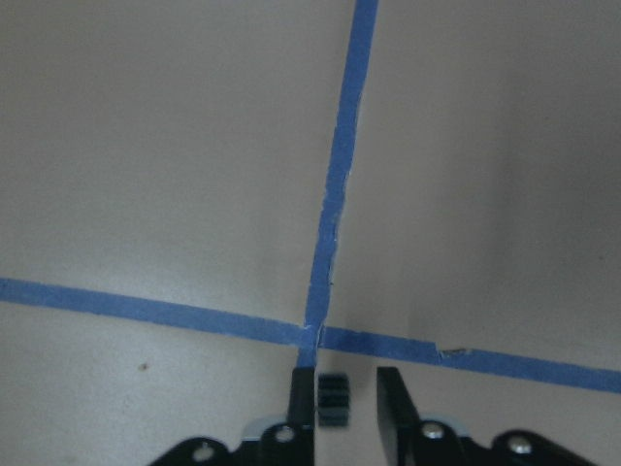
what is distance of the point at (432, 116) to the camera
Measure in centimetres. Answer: 20.3 centimetres.
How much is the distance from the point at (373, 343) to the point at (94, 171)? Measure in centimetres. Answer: 14.5 centimetres.
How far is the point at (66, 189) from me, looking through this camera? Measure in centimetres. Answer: 20.0 centimetres.
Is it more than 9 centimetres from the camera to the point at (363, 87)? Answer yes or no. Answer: Yes.
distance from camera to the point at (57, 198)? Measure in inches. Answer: 7.9 inches.
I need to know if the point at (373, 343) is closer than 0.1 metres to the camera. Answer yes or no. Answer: No.
